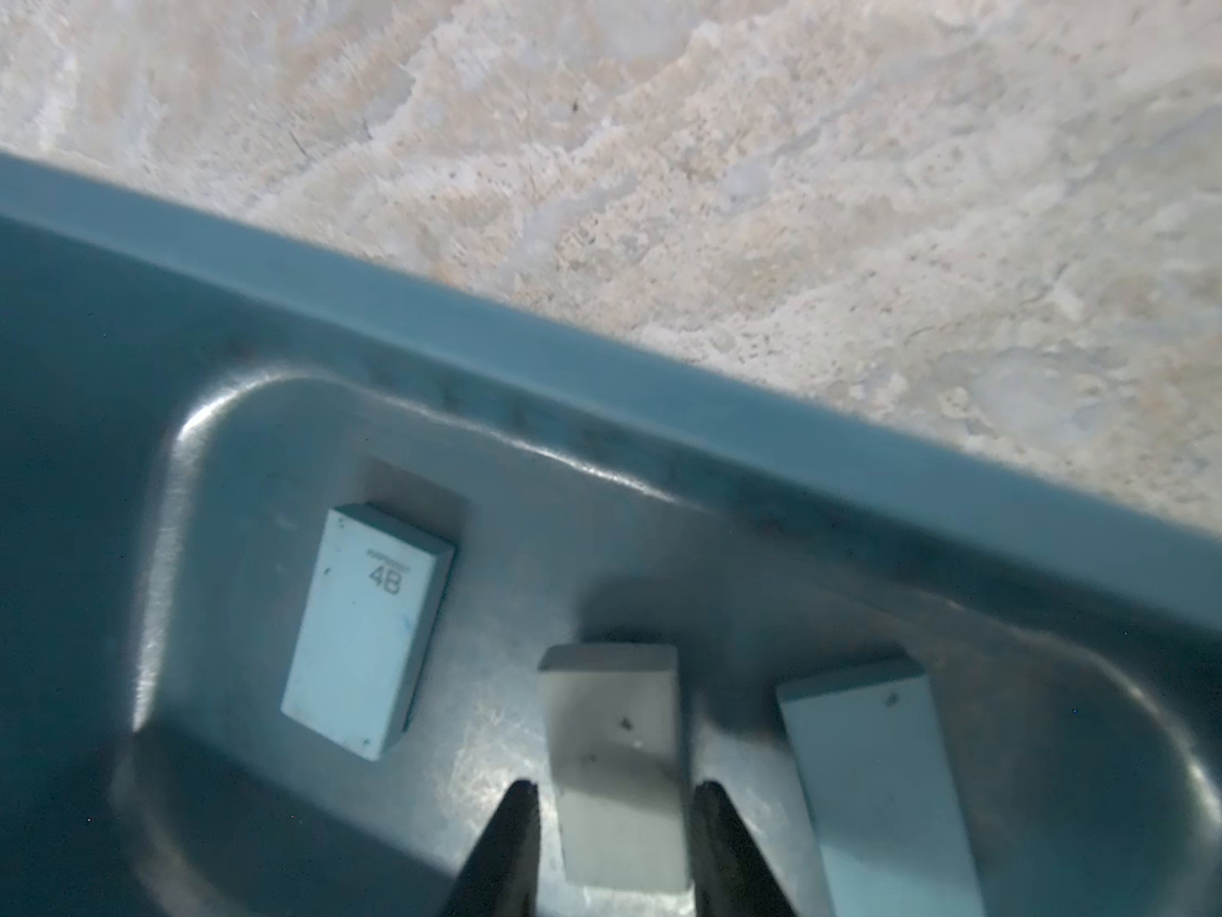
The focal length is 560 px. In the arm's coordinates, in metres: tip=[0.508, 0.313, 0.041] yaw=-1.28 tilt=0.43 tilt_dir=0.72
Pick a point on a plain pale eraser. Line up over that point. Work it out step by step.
Plain pale eraser: at (885, 805)
Going straight down, the gripper lands at: (632, 786)
Error right in the image ≈ 0.043 m
Error up in the image ≈ 0.002 m
Image right, in the arm's axes = (cos(yaw), sin(yaw)) = (cos(-1.28), sin(-1.28)) = (0.287, -0.958)
Image up, in the arm's axes = (-sin(yaw), cos(yaw)) = (0.958, 0.287)
Move = error right × image right + error up × image up = 0.043 × (0.287, -0.958) + 0.002 × (0.958, 0.287) = (0.014, -0.041) m
Target = tip + move = (0.508, 0.313) + (0.014, -0.041) = (0.522, 0.272) m
Distance to move = √(0.014² + (-0.041)²) = 0.043 m
Lined up before the move (within 0.02 m)? 0.043 ≥ 0.02, so no
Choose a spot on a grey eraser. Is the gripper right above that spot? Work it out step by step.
Grey eraser: at (613, 730)
Going straight down, the gripper lands at: (632, 786)
Error right in the image ≈ -0.003 m
Error up in the image ≈ 0.009 m
Image right, in the arm's axes = (cos(yaw), sin(yaw)) = (cos(-1.28), sin(-1.28)) = (0.287, -0.958)
Image up, in the arm's axes = (-sin(yaw), cos(yaw)) = (0.958, 0.287)
Move = error right × image right + error up × image up = -0.003 × (0.287, -0.958) + 0.009 × (0.958, 0.287) = (0.008, 0.005) m
Target = tip + move = (0.508, 0.313) + (0.008, 0.005) = (0.516, 0.318) m
Distance to move = √(0.008² + 0.005²) = 0.009 m
Lined up (within 0.02 m)? 0.009 < 0.02, so yes
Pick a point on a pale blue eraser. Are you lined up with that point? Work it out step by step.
Pale blue eraser: at (364, 631)
Going straight down, the gripper lands at: (632, 786)
Error right in the image ≈ -0.053 m
Error up in the image ≈ 0.024 m
Image right, in the arm's axes = (cos(yaw), sin(yaw)) = (cos(-1.28), sin(-1.28)) = (0.287, -0.958)
Image up, in the arm's axes = (-sin(yaw), cos(yaw)) = (0.958, 0.287)
Move = error right × image right + error up × image up = -0.053 × (0.287, -0.958) + 0.024 × (0.958, 0.287) = (0.008, 0.058) m
Target = tip + move = (0.508, 0.313) + (0.008, 0.058) = (0.516, 0.371) m
Distance to move = √(0.008² + 0.058²) = 0.059 m
Lined up (within 0.02 m)? 0.059 ≥ 0.02, so no
